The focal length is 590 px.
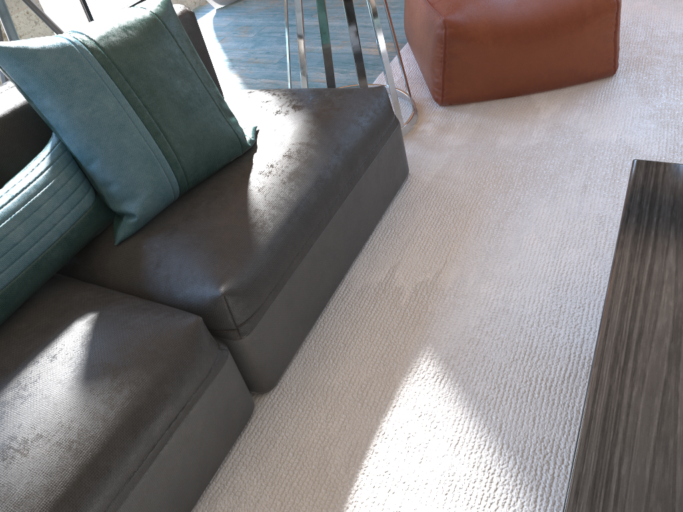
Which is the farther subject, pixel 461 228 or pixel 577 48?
pixel 577 48

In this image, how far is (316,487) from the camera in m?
1.28

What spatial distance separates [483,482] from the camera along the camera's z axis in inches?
48.5

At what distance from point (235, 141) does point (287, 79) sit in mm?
1444

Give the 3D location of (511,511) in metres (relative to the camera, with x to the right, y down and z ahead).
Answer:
(0.34, 0.51, 1.18)

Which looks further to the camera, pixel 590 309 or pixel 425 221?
pixel 425 221

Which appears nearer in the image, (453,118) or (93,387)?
(93,387)

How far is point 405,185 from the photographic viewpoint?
82.1 inches

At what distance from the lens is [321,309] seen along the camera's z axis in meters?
1.65

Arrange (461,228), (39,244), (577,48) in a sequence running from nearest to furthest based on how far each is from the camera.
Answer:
(39,244) → (461,228) → (577,48)

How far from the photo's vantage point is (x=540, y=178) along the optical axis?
1.99m

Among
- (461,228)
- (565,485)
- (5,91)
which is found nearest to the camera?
(565,485)

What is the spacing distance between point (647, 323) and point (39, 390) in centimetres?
114

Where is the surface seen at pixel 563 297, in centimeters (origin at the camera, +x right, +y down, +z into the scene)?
(59, 11, 158)

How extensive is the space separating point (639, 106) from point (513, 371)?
4.53 ft

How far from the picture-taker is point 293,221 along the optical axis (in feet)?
4.87

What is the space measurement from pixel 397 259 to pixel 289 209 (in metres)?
0.45

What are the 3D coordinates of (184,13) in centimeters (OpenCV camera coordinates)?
(-47, -73, 178)

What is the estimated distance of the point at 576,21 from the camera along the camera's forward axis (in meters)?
2.26

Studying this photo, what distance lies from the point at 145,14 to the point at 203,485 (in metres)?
1.15

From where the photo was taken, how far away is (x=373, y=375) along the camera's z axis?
1482 millimetres

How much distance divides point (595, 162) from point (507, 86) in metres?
0.56

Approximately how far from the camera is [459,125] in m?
2.34
